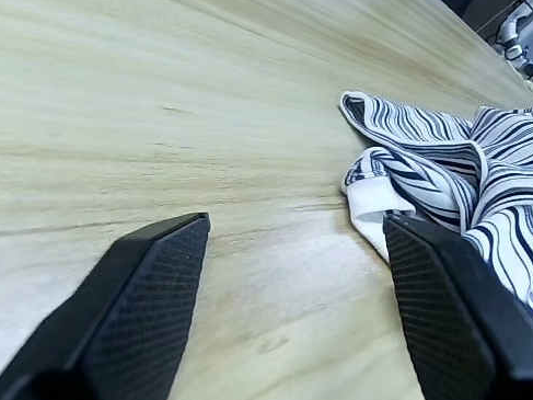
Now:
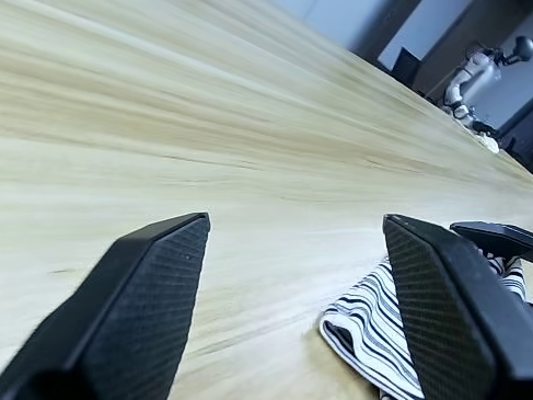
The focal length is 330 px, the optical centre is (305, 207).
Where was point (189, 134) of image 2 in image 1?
[264, 13]
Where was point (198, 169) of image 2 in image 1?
[274, 48]
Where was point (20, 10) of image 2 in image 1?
out of view
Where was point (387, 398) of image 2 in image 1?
hidden
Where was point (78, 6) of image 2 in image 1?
out of view
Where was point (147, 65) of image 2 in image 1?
out of view
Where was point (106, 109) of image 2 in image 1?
out of view
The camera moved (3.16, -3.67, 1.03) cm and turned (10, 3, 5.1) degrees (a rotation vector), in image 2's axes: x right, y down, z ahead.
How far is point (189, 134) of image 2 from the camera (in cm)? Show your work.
Match in image 1: (264, 13)
Lens distortion: small
With the camera's turn undone = (264, 13) rotated by (-10, -3, -5.1) degrees = (237, 87)
Disparity in x = 237 - 189 = 48 px
Pixels from centre = 237 - 305 = -68 px
Depth = (focal length * move right - pixels from centre * move ahead) / disparity = (330 * 3.16 - (-68) * 1.03) / 48 = (1042.8 - (-70.04)) / 48 = 1112.84 / 48 = 23.2 cm
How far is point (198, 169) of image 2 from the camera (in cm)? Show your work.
Match in image 1: (274, 48)
Lens distortion: small
With the camera's turn undone = (274, 48) rotated by (-10, -3, -5.1) degrees = (248, 117)
Disparity in y = 117 - 169 = -52 px
Pixels from centre = 117 - 207 = -90 px
Depth = (focal length * move down - pixels from centre * move ahead) / disparity = (330 * (-3.67) - (-90) * 1.03) / (-52) = (-1211.1 - (-92.7)) / (-52) = -1118.4 / (-52) = 21.5 cm
